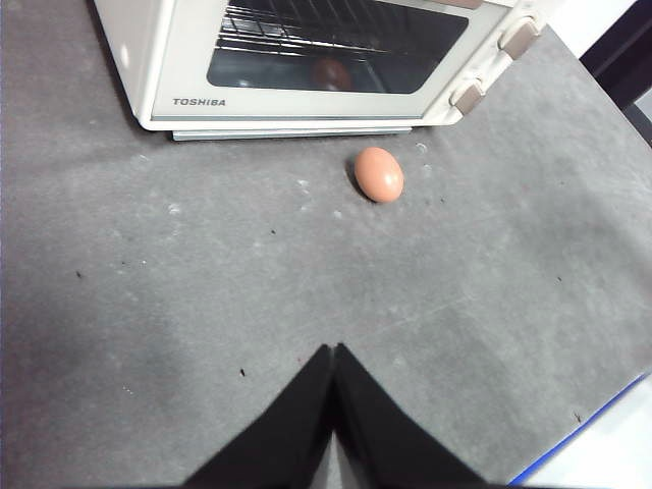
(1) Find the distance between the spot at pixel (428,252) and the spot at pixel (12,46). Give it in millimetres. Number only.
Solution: 401
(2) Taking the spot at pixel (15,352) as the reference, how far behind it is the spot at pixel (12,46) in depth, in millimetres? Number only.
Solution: 107
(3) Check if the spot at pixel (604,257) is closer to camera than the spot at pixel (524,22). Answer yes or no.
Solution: no
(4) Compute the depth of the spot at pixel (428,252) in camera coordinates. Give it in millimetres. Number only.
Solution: 463
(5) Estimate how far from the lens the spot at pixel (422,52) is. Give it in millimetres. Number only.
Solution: 419
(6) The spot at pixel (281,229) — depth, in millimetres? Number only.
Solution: 396
